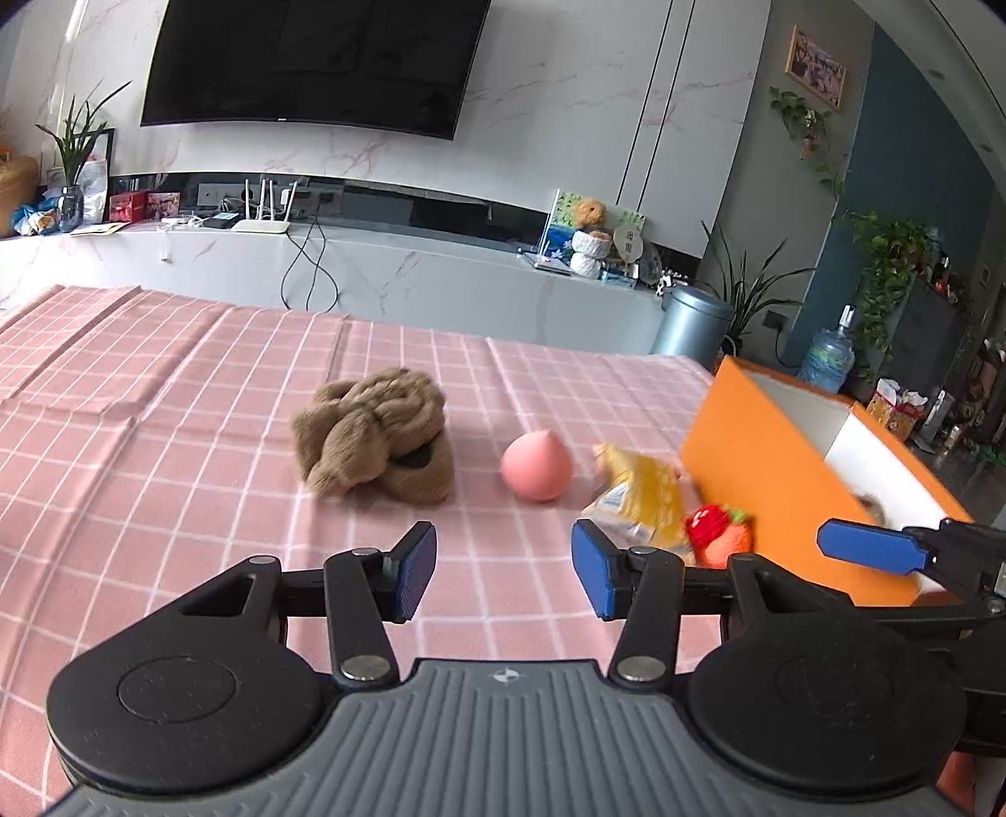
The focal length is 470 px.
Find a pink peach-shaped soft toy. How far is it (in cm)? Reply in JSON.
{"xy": [536, 466], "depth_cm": 33.7}
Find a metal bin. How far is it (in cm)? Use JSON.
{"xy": [692, 321], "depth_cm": 157.1}
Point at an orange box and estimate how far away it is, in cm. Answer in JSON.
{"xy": [786, 478], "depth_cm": 29.7}
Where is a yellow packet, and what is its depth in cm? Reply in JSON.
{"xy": [642, 497], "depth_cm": 33.1}
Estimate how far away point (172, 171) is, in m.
1.297
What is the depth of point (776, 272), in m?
2.034
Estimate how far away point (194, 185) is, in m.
1.356
